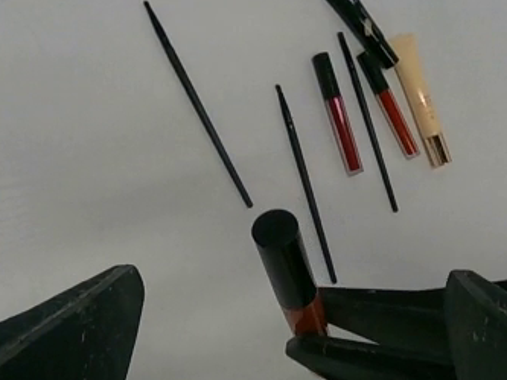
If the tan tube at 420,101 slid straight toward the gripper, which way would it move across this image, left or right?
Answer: left
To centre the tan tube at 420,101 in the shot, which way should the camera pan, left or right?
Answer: right
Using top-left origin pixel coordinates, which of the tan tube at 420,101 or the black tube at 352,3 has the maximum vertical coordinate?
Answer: the tan tube
